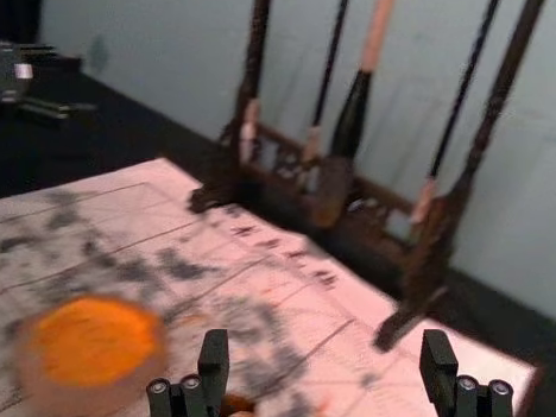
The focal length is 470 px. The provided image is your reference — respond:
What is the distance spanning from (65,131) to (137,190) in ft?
0.60

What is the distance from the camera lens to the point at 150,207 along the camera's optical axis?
0.51m

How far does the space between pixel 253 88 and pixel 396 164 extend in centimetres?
18.0

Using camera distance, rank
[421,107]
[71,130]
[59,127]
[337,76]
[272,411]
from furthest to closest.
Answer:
[71,130] > [337,76] > [421,107] > [59,127] > [272,411]

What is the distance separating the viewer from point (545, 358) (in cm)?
38.9

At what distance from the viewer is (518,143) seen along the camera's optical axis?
1.410 feet

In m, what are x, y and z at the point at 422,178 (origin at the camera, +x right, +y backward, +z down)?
(0.158, -0.503, -0.032)

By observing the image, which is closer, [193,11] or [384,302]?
[384,302]

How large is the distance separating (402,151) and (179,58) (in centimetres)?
38.8

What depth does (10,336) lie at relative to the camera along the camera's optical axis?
0.33 metres

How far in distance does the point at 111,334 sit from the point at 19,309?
81 mm

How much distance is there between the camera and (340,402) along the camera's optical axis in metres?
0.32

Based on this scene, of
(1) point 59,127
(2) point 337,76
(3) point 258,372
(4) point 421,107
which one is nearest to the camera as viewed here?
(3) point 258,372

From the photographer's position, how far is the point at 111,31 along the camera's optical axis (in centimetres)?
81.6

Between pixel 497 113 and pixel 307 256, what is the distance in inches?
8.71

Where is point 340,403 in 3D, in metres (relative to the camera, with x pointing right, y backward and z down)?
(0.043, -0.322, 0.134)

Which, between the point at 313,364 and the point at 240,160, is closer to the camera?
the point at 313,364

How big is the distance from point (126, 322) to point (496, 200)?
1.169ft

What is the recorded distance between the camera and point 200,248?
1.499 feet

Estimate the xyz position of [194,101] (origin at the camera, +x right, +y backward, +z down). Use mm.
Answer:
(-126, -715, -163)

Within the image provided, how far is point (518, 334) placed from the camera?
1.346 ft

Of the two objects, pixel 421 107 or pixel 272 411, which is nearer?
pixel 272 411

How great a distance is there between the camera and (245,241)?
0.48m
